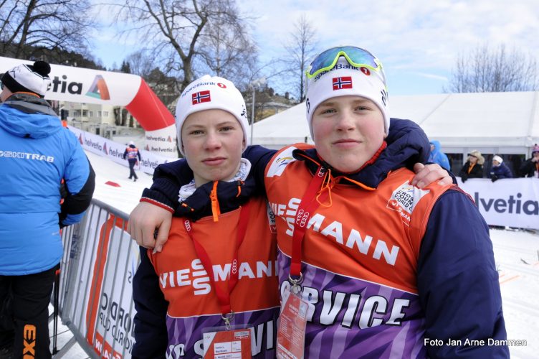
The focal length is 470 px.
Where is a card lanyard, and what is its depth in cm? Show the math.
Location: (234, 268)
Edges: (226, 326), (242, 205)
Size in pixels = sqrt((242 - 226)**2 + (326 - 205)**2) = 122 px
Physical size ~ 31.9 cm
Depth = focal length * physical size / size in pixels = 470 * 31.9 / 122 = 122.9 cm
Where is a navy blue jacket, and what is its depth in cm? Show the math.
Location: (441, 248)
Edges: (160, 165), (499, 294)
Size in pixels = sqrt((499 - 160)**2 + (294 - 165)**2) = 363 px
Physical size ~ 75.3 cm
Depth = focal length * physical size / size in pixels = 470 * 75.3 / 363 = 97.5 cm
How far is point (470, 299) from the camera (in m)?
0.966
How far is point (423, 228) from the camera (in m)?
1.019
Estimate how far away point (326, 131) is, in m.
1.175
